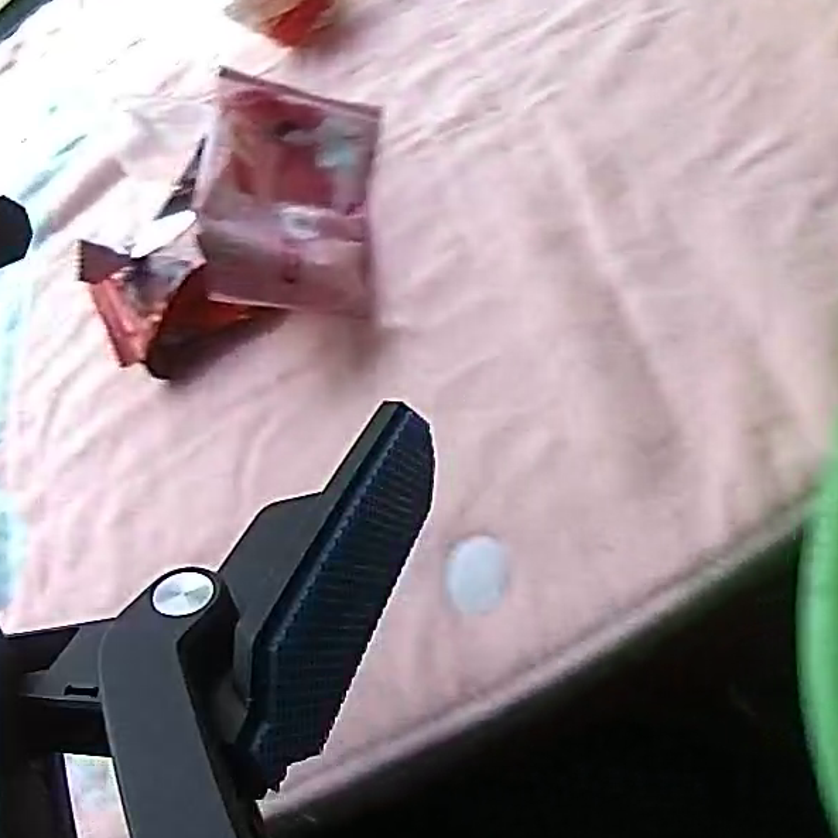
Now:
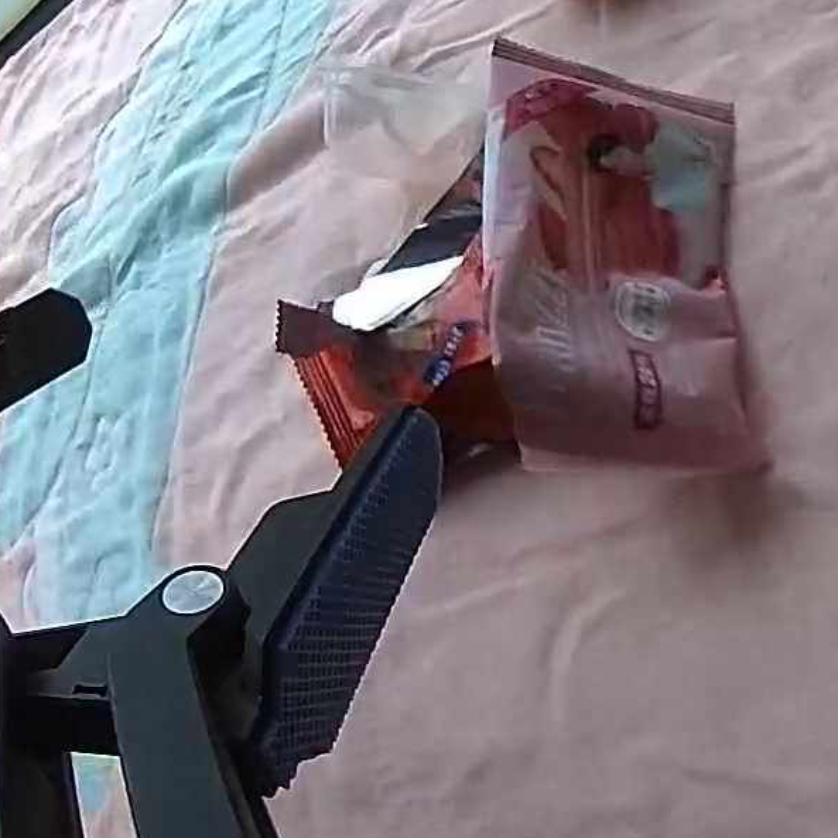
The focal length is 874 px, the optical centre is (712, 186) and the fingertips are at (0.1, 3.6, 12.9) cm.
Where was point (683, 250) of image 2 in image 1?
[334, 192]
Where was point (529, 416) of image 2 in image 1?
[215, 270]
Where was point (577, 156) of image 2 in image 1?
[265, 132]
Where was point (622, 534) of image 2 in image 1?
[290, 378]
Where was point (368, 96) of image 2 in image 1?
[153, 134]
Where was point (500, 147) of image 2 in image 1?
[215, 126]
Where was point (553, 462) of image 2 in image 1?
[248, 337]
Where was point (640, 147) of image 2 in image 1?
[311, 130]
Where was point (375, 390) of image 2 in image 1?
[139, 302]
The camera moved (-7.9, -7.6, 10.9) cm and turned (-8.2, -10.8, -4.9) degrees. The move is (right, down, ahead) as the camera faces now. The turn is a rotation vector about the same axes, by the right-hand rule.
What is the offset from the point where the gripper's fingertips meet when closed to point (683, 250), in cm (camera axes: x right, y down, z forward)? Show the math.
Match in image 1: (334, 192)
Lens distortion: large, but it mostly cancels out here
Without the rotation = (334, 192) rotated by (8.2, 10.8, 4.9) degrees = (520, 45)
Disparity in y = 45 - 250 = -205 px
Pixels from centre = 45 - 186 = -141 px
Depth = (focal length × move down - pixels from centre × move ahead) / disparity = (874 × (-7.6) - (-141) × 10.9) / (-205) = (-6642.4 - (-1536.9)) / (-205) = -5105.5 / (-205) = 24.9 cm
Right of the camera = (x - centre x) × depth / focal length = (683 - 712) × 24.9 / 874 = -0.8 cm
Down from the camera = (y - centre y) × depth / focal length = (250 - 186) × 24.9 / 874 = 1.8 cm
Offset = (right, down, depth) - fingertips = (-0.8, 1.8, 24.9) - (0.1, 3.6, 12.9) = (-0.9, -1.8, 12.0) cm
Is that point where the fingertips would close? no
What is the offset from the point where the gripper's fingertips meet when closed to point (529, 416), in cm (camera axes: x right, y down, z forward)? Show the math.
Match in image 1: (215, 270)
Lens distortion: large, but it mostly cancels out here
Without the rotation = (215, 270) rotated by (8.2, 10.8, 4.9) degrees = (414, 110)
Disparity in y = 110 - 416 = -306 px
Pixels from centre = 110 - 186 = -76 px
Depth = (focal length × move down - pixels from centre × move ahead) / disparity = (874 × (-7.6) - (-76) × 10.9) / (-306) = (-6642.4 - (-828.4)) / (-306) = -5814 / (-306) = 19.0 cm
Right of the camera ≈ -4.1 cm
Down from the camera ≈ 5.2 cm
Offset = (right, down, depth) - fingertips = (-4.1, 5.2, 19.0) - (0.1, 3.6, 12.9) = (-4.2, 1.6, 6.1) cm
Is that point where the fingertips would close? no
